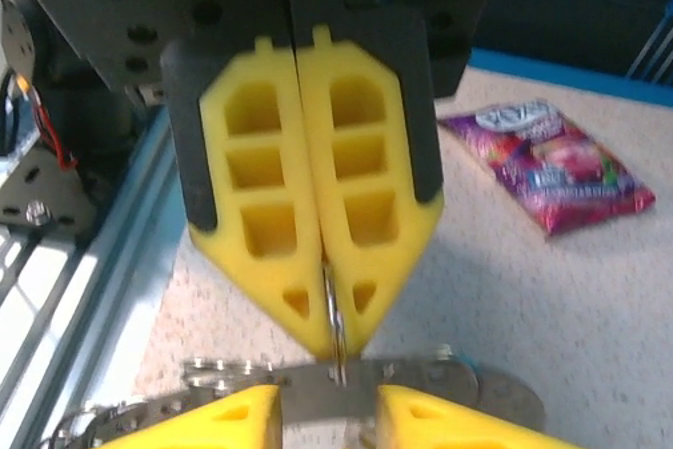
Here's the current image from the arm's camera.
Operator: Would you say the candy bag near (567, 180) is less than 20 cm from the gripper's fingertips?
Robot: No.
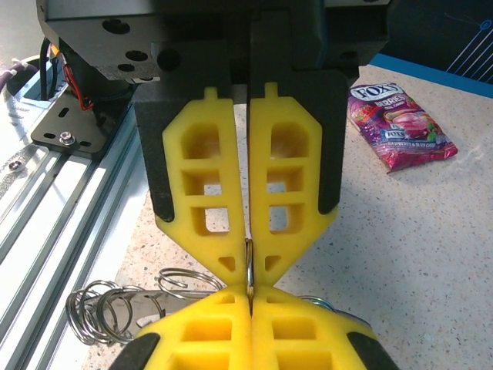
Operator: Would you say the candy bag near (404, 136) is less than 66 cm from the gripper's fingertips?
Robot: Yes.
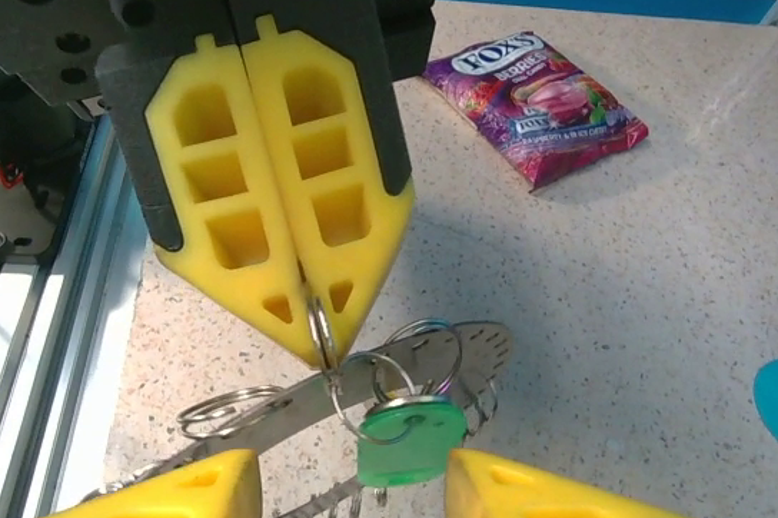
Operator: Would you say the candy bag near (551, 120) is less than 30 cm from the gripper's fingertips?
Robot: No.
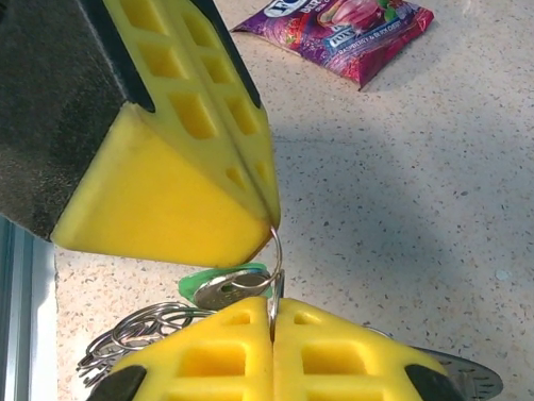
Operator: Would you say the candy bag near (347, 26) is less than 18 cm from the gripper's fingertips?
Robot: No.
